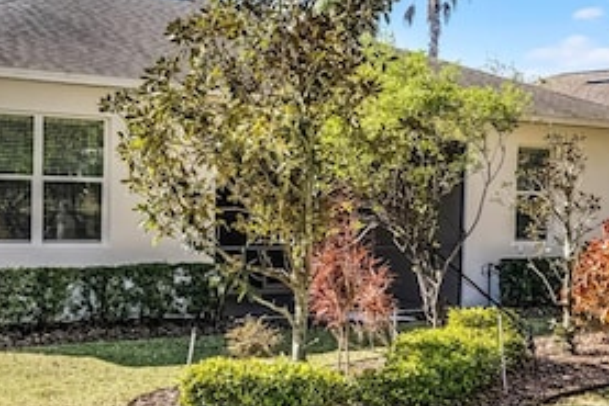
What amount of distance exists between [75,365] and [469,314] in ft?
14.6

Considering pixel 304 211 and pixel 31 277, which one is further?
pixel 31 277

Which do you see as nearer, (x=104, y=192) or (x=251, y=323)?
(x=251, y=323)

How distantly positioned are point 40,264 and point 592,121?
1062 centimetres

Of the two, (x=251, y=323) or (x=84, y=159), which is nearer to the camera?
(x=251, y=323)

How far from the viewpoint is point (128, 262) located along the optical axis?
41.3 feet

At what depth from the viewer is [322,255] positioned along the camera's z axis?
903 centimetres

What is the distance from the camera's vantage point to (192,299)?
1260 centimetres

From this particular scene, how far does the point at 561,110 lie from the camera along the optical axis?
17086mm

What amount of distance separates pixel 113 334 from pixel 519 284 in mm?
8013

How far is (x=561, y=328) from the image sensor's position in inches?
464

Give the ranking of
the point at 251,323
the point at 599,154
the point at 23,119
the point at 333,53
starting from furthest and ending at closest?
1. the point at 599,154
2. the point at 23,119
3. the point at 251,323
4. the point at 333,53

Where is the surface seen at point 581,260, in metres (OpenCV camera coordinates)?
(3.54, 0.75, 12.19)

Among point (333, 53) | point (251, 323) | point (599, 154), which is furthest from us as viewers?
point (599, 154)

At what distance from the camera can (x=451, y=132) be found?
1037cm

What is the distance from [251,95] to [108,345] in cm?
458

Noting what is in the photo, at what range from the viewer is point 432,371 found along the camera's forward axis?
7.78 meters

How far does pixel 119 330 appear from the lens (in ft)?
38.8

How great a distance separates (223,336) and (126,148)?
4.92 metres

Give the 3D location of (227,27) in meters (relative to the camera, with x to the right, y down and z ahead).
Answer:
(-0.65, -1.46, 7.44)

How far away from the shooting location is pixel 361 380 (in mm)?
7493

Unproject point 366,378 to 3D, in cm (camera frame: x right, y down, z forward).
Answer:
(49, 146, 753)

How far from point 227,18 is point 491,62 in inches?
265
